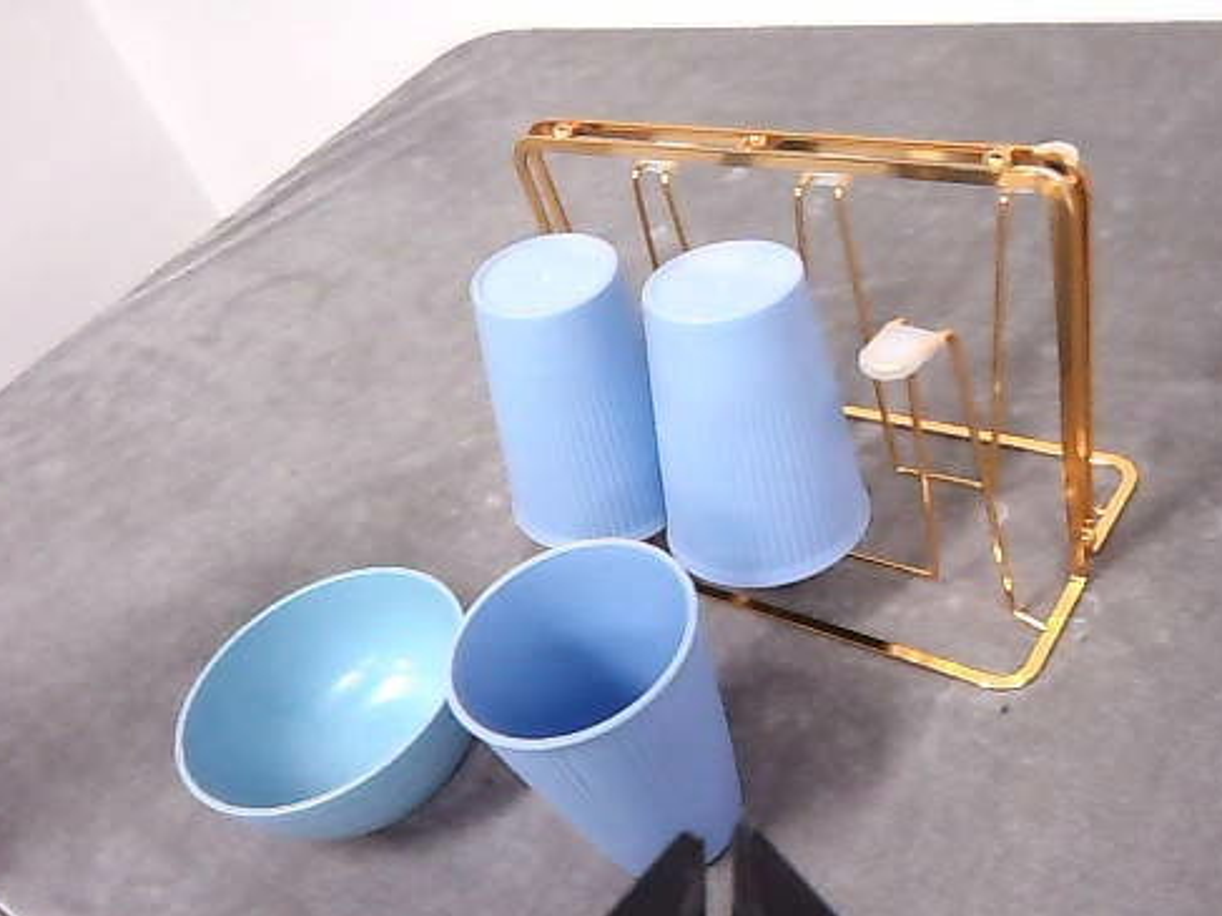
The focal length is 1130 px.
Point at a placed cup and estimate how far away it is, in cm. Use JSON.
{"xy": [595, 691], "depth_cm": 40.8}
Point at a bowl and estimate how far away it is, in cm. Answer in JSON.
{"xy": [322, 706], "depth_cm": 49.1}
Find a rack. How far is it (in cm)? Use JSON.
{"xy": [1070, 405], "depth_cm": 38.0}
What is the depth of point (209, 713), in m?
0.460
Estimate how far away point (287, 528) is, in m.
0.619
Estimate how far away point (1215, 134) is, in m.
0.621
